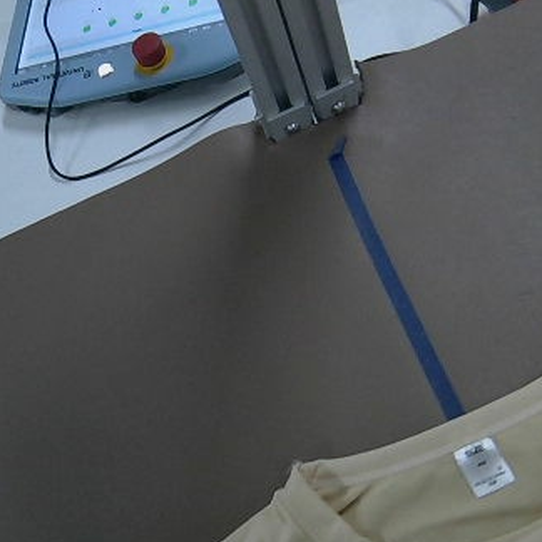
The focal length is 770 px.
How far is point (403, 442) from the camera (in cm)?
40.6
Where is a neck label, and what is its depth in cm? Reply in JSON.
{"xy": [484, 465], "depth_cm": 38.7}
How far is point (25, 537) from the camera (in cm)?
45.6
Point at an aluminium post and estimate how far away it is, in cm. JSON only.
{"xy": [285, 30], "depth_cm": 44.4}
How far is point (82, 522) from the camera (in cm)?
44.8
